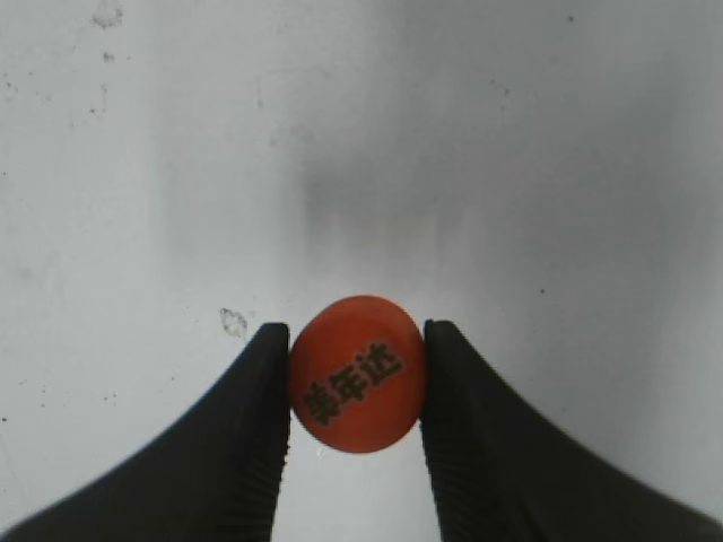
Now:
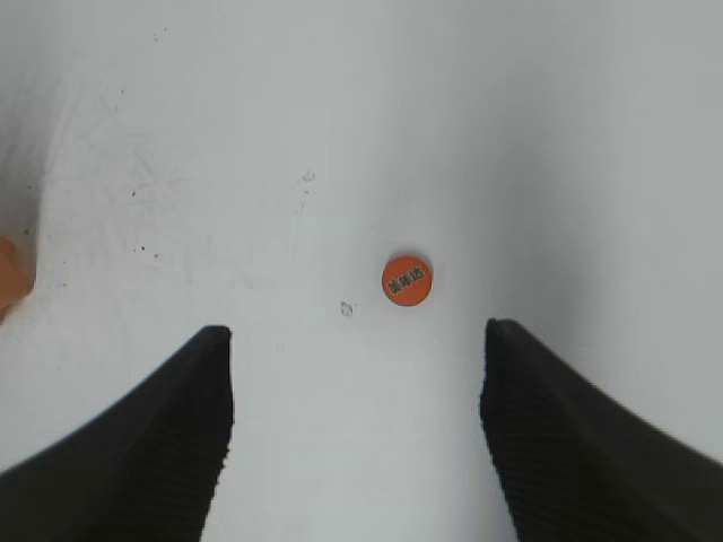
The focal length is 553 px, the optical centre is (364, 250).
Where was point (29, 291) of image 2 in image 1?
out of view
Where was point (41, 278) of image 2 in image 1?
out of view
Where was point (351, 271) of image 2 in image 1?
[237, 246]
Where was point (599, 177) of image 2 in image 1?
out of view
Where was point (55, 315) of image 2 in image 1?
out of view
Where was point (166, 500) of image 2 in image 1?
on the gripper
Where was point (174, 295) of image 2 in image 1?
out of view
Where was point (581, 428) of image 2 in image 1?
on the gripper
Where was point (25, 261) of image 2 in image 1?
out of view
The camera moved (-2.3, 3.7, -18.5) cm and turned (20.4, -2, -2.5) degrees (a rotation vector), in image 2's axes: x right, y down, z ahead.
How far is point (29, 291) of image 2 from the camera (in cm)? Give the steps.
In image 1: out of view, so can't triangulate
Estimated depth: about 34.5 cm
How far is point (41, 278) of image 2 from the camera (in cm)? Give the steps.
In image 1: out of view, so can't triangulate
Estimated depth: about 34.6 cm
